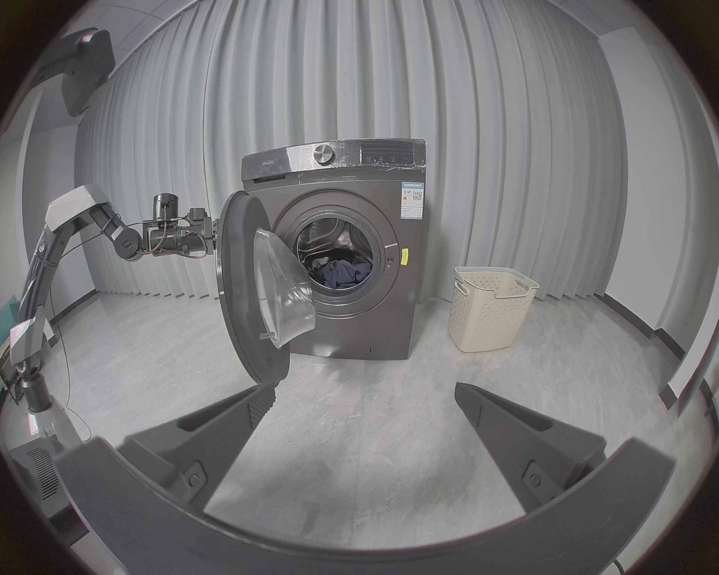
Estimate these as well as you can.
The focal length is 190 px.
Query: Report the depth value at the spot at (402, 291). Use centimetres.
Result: Approximately 67.1 centimetres
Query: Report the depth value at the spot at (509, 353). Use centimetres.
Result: Approximately 80.3 centimetres
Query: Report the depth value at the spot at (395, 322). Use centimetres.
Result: Approximately 72.9 centimetres
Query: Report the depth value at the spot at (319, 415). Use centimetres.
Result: Approximately 59.9 centimetres
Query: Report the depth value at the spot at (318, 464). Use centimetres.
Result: Approximately 44.3 centimetres
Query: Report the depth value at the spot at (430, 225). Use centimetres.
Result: Approximately 105.4 centimetres
